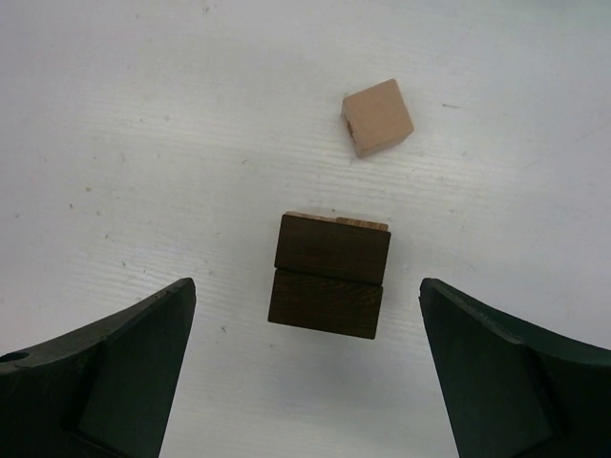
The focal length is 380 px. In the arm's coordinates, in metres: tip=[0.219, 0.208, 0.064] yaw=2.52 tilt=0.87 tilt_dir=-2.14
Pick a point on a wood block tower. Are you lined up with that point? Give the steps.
Wood block tower: at (327, 277)
Going straight down, the gripper lands at: (316, 267)
Gap right in the picture ≈ 0.006 m
Gap up in the picture ≈ -0.005 m
Picture right, in the arm's axes = (cos(yaw), sin(yaw)) = (cos(2.52), sin(2.52)) = (-0.813, 0.582)
Picture up, in the arm's axes = (-sin(yaw), cos(yaw)) = (-0.582, -0.813)
Move = gap right * picture right + gap up * picture up = 0.006 * (-0.813, 0.582) + (-0.005) * (-0.582, -0.813) = (-0.002, 0.008) m
Target = tip + move = (0.219, 0.208) + (-0.002, 0.008) = (0.217, 0.216) m
Distance to move = sqrt((-0.002)^2 + 0.008^2) = 0.008 m
Lined up (within 0.02 m)? 0.008 < 0.02, so yes
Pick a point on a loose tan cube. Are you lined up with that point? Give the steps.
Loose tan cube: at (378, 116)
Going straight down, the gripper lands at: (316, 267)
Gap right in the picture ≈ 0.032 m
Gap up in the picture ≈ 0.079 m
Picture right, in the arm's axes = (cos(yaw), sin(yaw)) = (cos(2.52), sin(2.52)) = (-0.813, 0.582)
Picture up, in the arm's axes = (-sin(yaw), cos(yaw)) = (-0.582, -0.813)
Move = gap right * picture right + gap up * picture up = 0.032 * (-0.813, 0.582) + 0.079 * (-0.582, -0.813) = (-0.072, -0.046) m
Target = tip + move = (0.219, 0.208) + (-0.072, -0.046) = (0.147, 0.162) m
Distance to move = sqrt((-0.072)^2 + (-0.046)^2) = 0.085 m
Lined up (within 0.02 m)? 0.085 >= 0.02, so no
